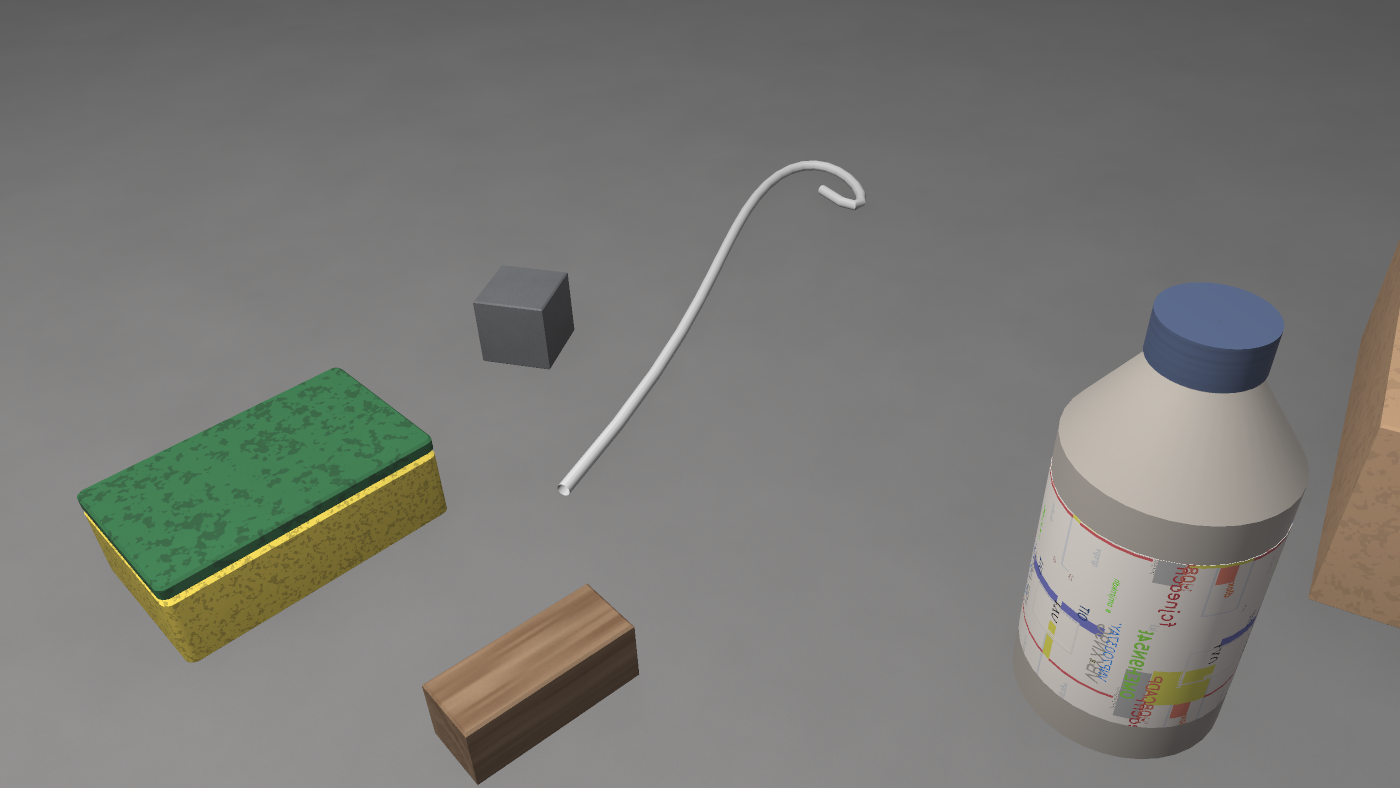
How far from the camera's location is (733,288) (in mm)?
554

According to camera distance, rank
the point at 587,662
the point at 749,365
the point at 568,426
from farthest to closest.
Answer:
the point at 749,365
the point at 568,426
the point at 587,662

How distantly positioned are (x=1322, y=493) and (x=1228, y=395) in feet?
0.601

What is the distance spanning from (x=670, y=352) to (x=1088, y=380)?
18.0 cm

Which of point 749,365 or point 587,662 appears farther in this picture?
point 749,365

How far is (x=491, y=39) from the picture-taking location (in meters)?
0.839

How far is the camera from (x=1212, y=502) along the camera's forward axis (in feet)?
0.921

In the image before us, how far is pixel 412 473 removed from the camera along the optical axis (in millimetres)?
410

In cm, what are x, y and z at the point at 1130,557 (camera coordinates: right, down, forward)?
(11.1, 4.2, 29.5)

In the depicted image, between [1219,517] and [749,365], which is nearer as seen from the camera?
[1219,517]

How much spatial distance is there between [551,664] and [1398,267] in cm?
35.2

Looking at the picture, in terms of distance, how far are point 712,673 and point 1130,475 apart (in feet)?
0.489

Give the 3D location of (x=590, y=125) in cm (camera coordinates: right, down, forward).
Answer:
(-6.8, -16.7, 71.2)

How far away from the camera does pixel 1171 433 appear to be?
28.3cm

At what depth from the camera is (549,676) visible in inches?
13.33

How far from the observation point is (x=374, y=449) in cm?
40.6

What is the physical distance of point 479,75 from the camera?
0.784 meters
